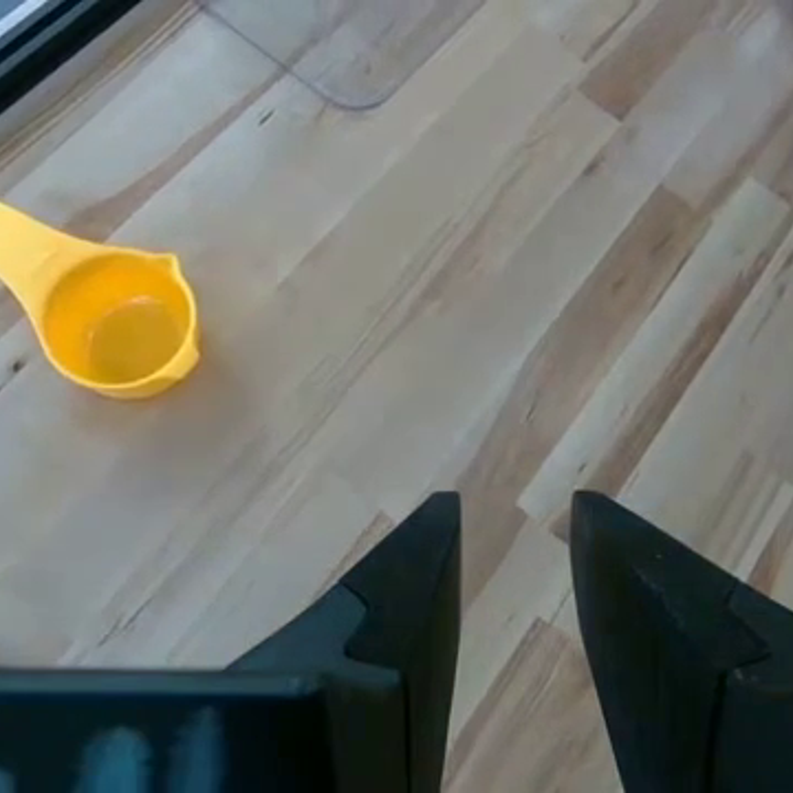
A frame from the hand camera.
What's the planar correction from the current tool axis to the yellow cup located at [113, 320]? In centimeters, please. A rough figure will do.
Left: 19 cm, then down: 3 cm
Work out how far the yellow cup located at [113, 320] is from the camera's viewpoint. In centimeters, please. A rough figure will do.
About 38 cm
